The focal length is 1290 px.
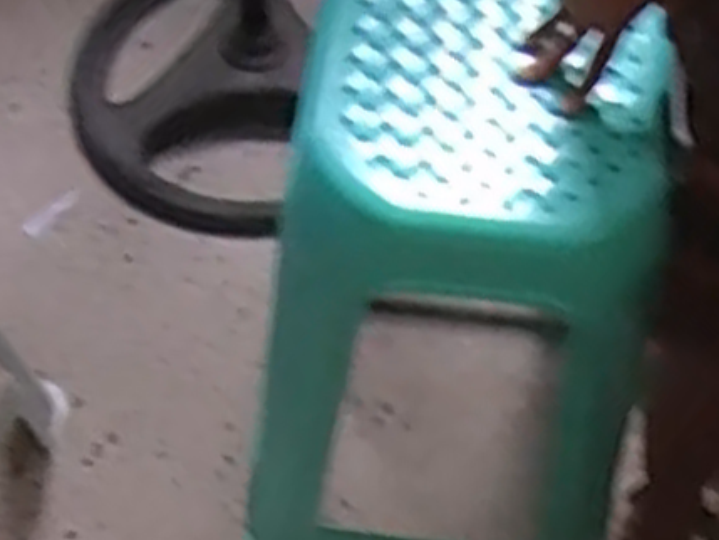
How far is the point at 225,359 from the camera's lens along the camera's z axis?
1631mm

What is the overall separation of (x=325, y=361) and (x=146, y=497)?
516 mm

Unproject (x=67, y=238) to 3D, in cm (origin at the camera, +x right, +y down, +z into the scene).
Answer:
(-39.3, -4.2, 174.2)

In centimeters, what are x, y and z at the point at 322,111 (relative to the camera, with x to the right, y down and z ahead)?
(-2.8, -11.9, 97.6)

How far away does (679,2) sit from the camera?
938 millimetres

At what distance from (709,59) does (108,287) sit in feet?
3.17

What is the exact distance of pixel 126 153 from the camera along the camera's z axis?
1839mm

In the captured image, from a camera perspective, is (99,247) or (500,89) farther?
(99,247)

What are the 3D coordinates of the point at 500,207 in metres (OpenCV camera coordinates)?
(0.100, -0.045, 0.920)

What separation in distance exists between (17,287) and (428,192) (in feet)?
2.98

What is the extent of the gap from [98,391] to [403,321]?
394 millimetres

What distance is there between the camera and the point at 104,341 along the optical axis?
1653 millimetres

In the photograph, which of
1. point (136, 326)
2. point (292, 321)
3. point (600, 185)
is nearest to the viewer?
point (600, 185)

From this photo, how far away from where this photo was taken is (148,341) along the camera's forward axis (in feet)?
5.42

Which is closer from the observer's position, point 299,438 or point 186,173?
point 299,438

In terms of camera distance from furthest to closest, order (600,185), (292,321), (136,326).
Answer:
(136,326) > (292,321) > (600,185)

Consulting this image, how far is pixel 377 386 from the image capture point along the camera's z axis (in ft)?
5.19

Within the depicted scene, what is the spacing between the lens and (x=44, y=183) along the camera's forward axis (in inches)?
71.24

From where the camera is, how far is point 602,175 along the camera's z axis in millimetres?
945

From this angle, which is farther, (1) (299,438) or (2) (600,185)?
(1) (299,438)

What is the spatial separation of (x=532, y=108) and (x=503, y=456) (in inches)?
27.35

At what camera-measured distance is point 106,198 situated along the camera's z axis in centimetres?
178.1

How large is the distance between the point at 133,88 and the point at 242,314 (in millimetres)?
440
